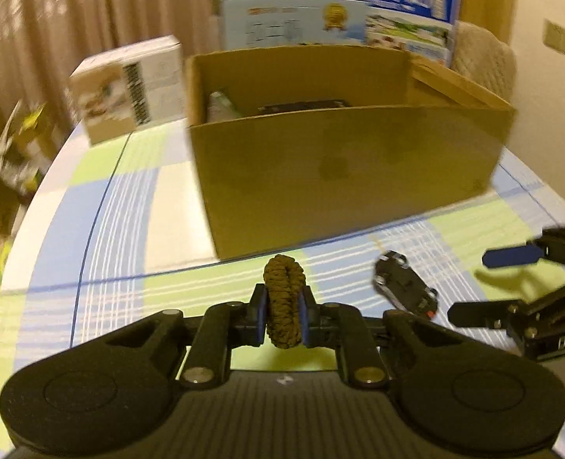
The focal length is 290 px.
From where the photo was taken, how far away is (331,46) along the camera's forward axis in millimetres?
335

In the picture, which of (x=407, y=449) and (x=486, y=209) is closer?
(x=407, y=449)

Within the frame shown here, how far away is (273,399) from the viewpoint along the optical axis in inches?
2.14

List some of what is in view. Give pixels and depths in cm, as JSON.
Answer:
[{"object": "desk", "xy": [108, 223], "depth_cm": 28.6}, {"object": "white carton", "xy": [130, 90], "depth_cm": 37.7}]

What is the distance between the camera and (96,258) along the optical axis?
252 millimetres

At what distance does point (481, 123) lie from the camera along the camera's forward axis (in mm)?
223

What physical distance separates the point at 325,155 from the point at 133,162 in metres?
0.296

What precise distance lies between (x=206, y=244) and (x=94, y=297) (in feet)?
0.398

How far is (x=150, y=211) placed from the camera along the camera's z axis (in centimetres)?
30.1

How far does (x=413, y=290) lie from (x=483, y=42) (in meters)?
0.832

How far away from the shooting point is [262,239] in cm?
24.9

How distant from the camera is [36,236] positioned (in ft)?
0.875

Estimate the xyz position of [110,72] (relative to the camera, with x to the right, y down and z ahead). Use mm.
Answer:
(-262, -236, 341)

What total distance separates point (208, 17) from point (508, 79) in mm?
1263

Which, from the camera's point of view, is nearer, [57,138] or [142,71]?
[142,71]

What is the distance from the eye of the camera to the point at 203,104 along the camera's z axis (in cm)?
33.0

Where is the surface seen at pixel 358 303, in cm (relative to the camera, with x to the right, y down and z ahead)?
(6.1, 6.0, 22.6)

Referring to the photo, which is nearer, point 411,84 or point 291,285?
point 291,285
